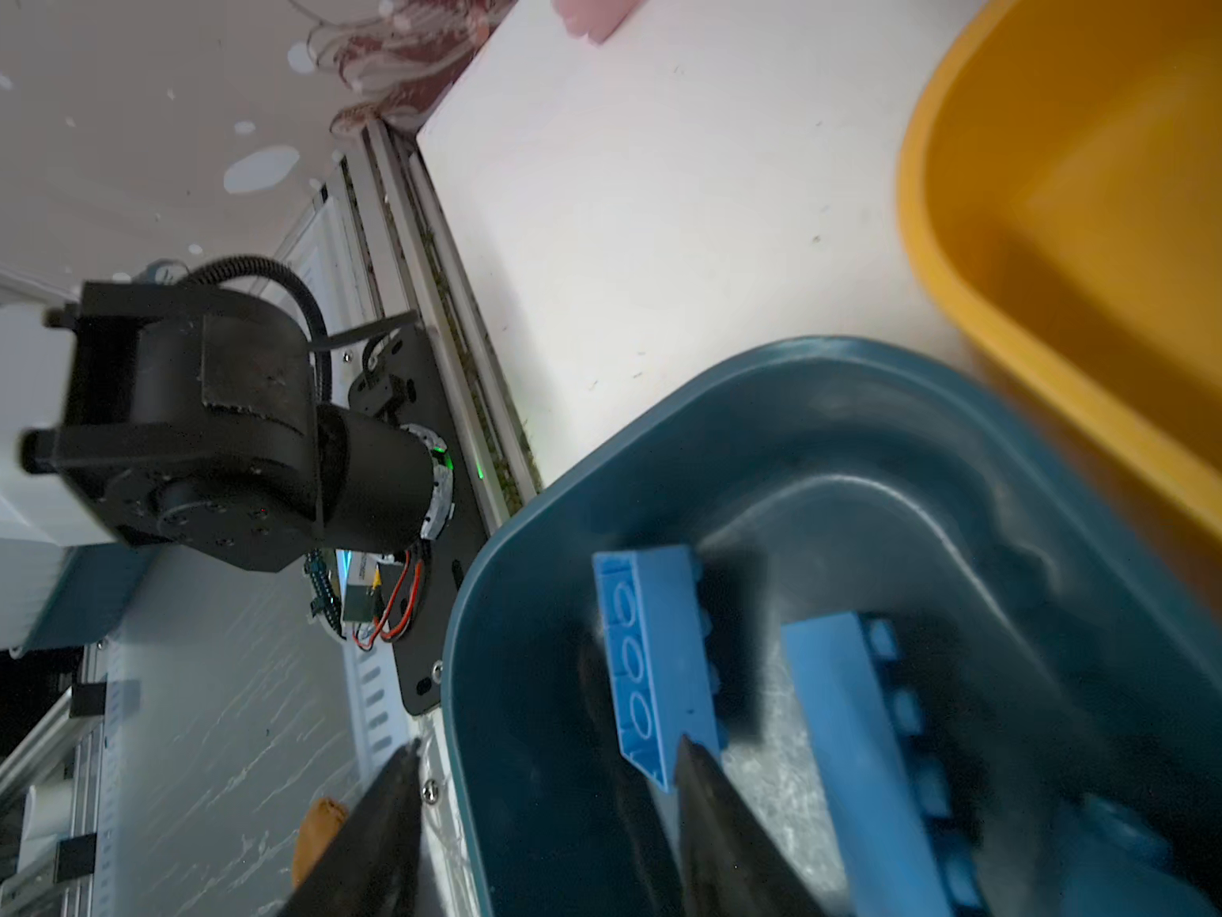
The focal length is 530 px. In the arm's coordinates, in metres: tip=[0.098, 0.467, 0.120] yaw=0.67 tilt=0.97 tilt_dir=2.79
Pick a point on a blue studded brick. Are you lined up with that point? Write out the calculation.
Blue studded brick: pixel (657, 657)
Going straight down, the gripper lands at: (744, 723)
Gap right in the image ≈ -0.012 m
Gap up in the image ≈ 0.019 m
Image right, in the arm's axes = (cos(yaw), sin(yaw)) = (cos(0.67), sin(0.67)) = (0.784, 0.621)
Image up, in the arm's axes = (-sin(yaw), cos(yaw)) = (-0.621, 0.784)
Move = gap right * image right + gap up * image up = -0.012 * (0.784, 0.621) + 0.019 * (-0.621, 0.784) = (-0.021, 0.007) m
Goal = tip + move = (0.098, 0.467) + (-0.021, 0.007) = (0.077, 0.474) m
Distance to move = sqrt((-0.021)^2 + 0.007^2) = 0.022 m
Lined up (within 0.02 m)? 0.022 >= 0.02, so no
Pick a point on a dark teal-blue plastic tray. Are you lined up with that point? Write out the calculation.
Dark teal-blue plastic tray: pixel (614, 461)
Going straight down, the gripper lands at: (744, 723)
Gap right in the image ≈ -0.009 m
Gap up in the image ≈ 0.068 m
Image right, in the arm's axes = (cos(yaw), sin(yaw)) = (cos(0.67), sin(0.67)) = (0.784, 0.621)
Image up, in the arm's axes = (-sin(yaw), cos(yaw)) = (-0.621, 0.784)
Move = gap right * image right + gap up * image up = -0.009 * (0.784, 0.621) + 0.068 * (-0.621, 0.784) = (-0.049, 0.048) m
Goal = tip + move = (0.098, 0.467) + (-0.049, 0.048) = (0.049, 0.515) m
Distance to move = sqrt((-0.049)^2 + 0.048^2) = 0.069 m
Lined up (within 0.02 m)? 0.069 >= 0.02, so no
